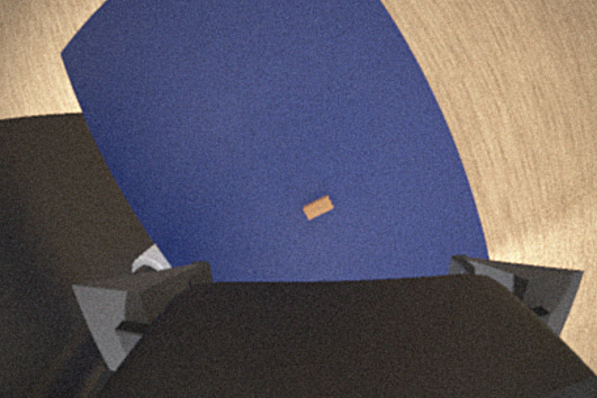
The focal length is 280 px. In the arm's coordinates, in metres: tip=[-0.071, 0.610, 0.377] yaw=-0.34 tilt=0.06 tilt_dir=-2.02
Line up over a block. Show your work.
Block: at (318, 207)
Spot straight below the gripper: (322, 170)
Offset right in the image ~ -0.007 m
Offset up in the image ~ -0.053 m
Image right, in the arm's axes = (cos(yaw), sin(yaw)) = (cos(-0.34), sin(-0.34)) = (0.943, -0.333)
Image up, in the arm's axes = (-sin(yaw), cos(yaw)) = (0.333, 0.943)
Move = offset right * image right + offset up * image up = -0.007 * (0.943, -0.333) + (-0.053) * (0.333, 0.943) = (-0.024, -0.048) m
Goal = tip + move = (-0.071, 0.610) + (-0.024, -0.048) = (-0.095, 0.562) m
Distance to move = sqrt((-0.024)**2 + (-0.048)**2) = 0.054 m
Lined up already (within 0.02 m)? 0.054 >= 0.02, so no
